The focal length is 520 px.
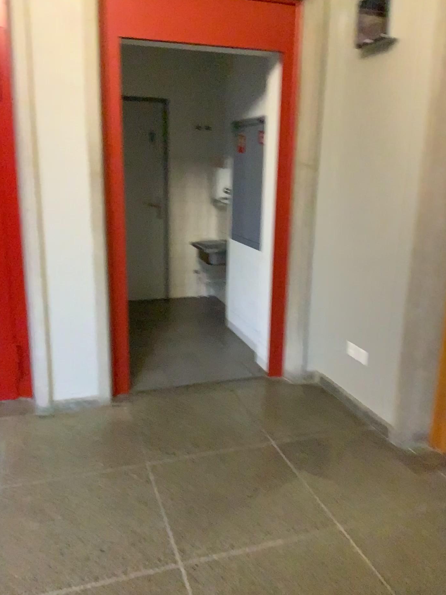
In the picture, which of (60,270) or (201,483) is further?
(60,270)

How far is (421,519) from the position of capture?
2.18 m

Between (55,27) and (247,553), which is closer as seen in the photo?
(247,553)

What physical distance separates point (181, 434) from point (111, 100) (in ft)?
6.13

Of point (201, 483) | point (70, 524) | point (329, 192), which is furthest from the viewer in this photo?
point (329, 192)

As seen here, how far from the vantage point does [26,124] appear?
8.73ft

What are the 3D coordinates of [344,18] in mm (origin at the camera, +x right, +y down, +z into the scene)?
(684, -1581, 2897)

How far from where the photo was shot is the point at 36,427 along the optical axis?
2846 millimetres

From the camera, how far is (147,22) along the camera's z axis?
2793 millimetres

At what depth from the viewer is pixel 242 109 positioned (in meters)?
4.09

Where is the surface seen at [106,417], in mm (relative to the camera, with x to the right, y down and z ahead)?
(-667, 689, 2973)

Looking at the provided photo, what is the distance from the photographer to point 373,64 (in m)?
2.80

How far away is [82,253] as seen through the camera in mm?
2901

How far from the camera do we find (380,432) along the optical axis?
2.89 m

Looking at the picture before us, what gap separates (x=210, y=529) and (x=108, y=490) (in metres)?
0.52

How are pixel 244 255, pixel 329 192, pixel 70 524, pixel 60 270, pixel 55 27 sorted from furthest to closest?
pixel 244 255
pixel 329 192
pixel 60 270
pixel 55 27
pixel 70 524

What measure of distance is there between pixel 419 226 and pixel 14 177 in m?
2.18

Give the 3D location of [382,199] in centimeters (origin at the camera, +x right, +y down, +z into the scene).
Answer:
(87, -53, 280)

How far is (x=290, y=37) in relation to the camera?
3038 mm

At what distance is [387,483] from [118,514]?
123cm

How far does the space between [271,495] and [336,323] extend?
1.34 m

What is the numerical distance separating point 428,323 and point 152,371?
6.26 feet

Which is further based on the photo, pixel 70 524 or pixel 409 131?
pixel 409 131
